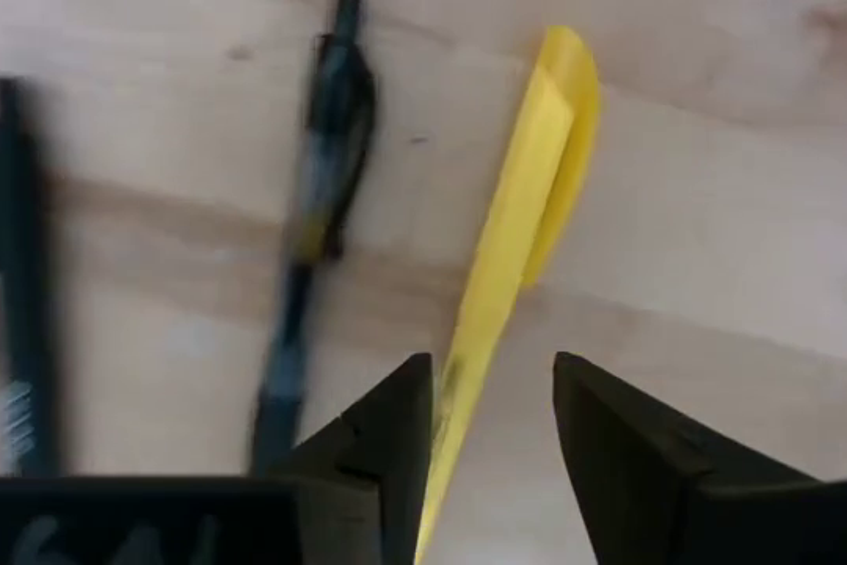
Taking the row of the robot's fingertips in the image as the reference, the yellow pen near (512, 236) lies above it.
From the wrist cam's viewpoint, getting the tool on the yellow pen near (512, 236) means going up.
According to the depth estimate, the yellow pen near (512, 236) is 11.1 cm from the camera.
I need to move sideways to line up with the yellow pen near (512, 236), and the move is 0.4 cm to the right.
